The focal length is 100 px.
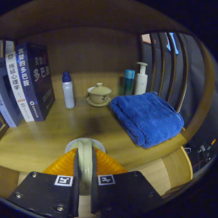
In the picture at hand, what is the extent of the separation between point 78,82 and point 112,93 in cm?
16.3

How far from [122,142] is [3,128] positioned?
332 mm

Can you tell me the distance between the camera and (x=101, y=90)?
310mm

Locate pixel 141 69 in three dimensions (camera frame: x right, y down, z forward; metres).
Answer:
(0.131, -0.174, 0.340)

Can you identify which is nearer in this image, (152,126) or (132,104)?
(152,126)

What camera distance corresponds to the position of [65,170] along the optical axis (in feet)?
0.238

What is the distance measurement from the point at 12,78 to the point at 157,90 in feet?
1.505

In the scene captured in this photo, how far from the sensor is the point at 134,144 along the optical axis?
0.201 metres

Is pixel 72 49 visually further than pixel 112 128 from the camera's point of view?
Yes

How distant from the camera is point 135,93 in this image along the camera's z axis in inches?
15.65

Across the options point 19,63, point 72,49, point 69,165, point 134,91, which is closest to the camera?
point 69,165

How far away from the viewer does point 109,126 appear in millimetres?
250

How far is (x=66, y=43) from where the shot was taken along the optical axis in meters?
0.265

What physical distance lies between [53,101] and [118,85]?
0.290 metres

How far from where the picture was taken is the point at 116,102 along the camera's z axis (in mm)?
272

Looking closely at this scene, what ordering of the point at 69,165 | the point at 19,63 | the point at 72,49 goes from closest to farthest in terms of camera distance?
the point at 69,165 → the point at 19,63 → the point at 72,49

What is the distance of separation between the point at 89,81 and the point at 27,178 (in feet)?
1.300

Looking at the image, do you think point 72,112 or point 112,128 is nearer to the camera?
point 112,128

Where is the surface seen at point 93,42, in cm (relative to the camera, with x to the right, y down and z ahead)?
(-4.1, -29.5, 29.8)

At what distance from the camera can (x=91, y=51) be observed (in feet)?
1.042

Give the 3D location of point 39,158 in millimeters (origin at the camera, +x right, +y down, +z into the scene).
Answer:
(-129, 113, 134)

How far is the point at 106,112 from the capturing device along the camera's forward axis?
30.8 centimetres

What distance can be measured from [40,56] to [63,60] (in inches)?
4.21
